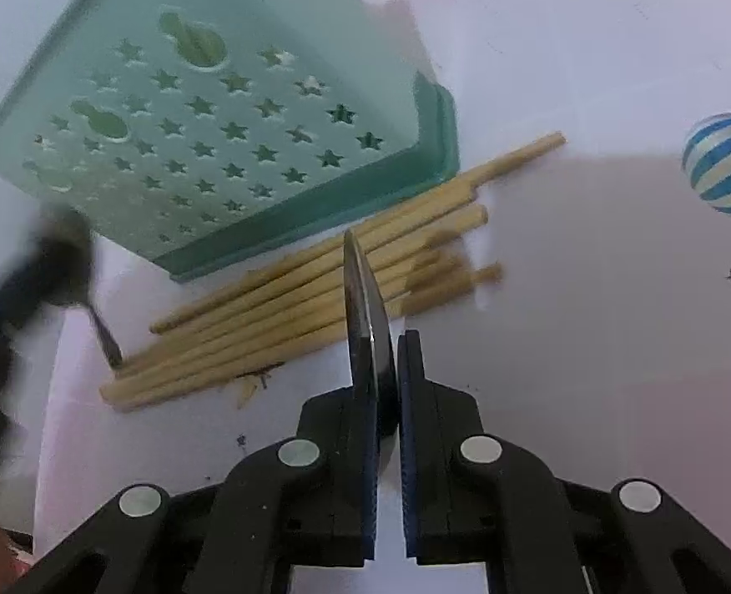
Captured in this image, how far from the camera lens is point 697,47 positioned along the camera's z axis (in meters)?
0.147

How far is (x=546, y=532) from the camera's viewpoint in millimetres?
64

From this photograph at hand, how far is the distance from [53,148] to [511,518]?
0.725 ft

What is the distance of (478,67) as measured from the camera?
213mm

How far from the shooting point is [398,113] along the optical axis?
0.575 feet

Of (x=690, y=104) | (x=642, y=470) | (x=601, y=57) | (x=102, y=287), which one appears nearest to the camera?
(x=642, y=470)

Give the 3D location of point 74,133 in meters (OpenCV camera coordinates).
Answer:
(-0.122, -0.063, 0.182)

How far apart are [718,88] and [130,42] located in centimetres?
20.2

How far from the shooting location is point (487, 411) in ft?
0.509

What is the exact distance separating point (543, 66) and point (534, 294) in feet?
0.331

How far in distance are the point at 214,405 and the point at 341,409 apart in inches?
6.26

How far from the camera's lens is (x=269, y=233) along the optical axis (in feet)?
0.788

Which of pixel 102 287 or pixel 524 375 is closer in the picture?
pixel 524 375

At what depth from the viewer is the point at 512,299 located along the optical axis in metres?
0.164

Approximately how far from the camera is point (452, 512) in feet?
0.245

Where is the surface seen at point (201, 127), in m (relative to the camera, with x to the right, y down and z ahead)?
(-0.062, -0.061, 0.177)

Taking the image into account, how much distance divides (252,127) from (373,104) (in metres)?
0.046

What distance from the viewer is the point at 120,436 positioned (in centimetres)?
28.8

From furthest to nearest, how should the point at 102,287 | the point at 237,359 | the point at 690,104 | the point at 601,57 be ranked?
the point at 102,287, the point at 237,359, the point at 601,57, the point at 690,104

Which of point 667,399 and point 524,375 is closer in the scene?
point 667,399

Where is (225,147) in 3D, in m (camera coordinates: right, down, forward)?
(-0.054, -0.057, 0.187)

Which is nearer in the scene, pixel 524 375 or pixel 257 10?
pixel 257 10

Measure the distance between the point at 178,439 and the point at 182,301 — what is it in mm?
85
